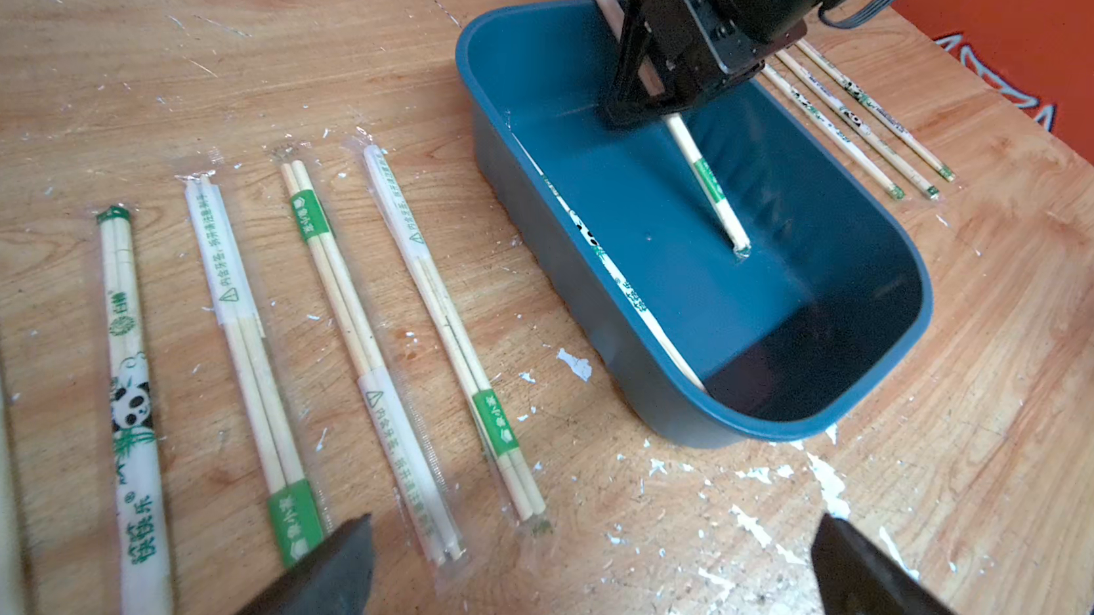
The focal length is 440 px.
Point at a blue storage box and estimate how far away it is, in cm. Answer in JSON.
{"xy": [794, 324], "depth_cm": 25.8}
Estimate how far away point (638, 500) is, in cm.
19.1
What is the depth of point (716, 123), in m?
0.287
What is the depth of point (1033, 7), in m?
0.517
